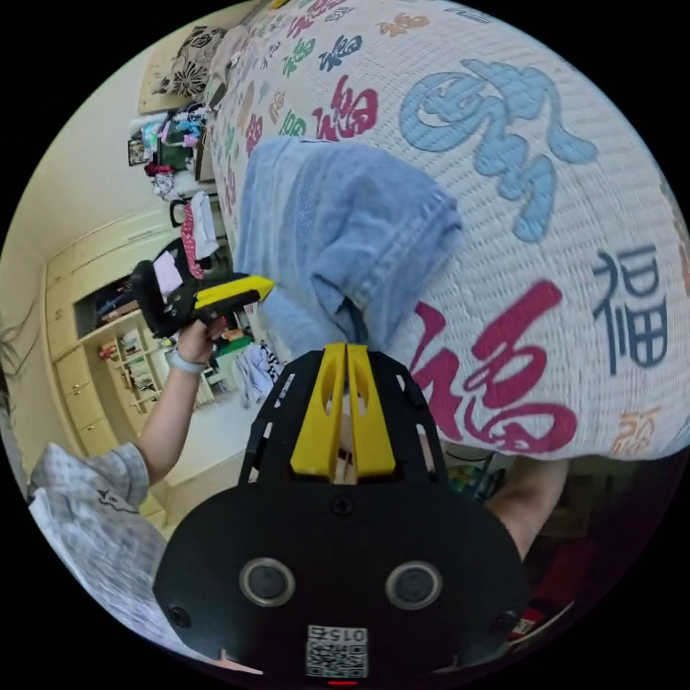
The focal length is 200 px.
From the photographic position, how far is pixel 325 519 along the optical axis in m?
0.041

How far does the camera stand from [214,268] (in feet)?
5.439

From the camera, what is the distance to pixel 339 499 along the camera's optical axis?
0.153 feet

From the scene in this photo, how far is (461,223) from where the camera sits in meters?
0.155

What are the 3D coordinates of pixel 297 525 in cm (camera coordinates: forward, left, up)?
(3.9, 1.3, -4.5)

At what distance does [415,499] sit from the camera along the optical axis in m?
0.045

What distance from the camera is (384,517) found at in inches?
1.64

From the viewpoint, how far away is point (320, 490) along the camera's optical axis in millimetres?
48

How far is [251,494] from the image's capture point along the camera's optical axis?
45mm

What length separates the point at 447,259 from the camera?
182mm
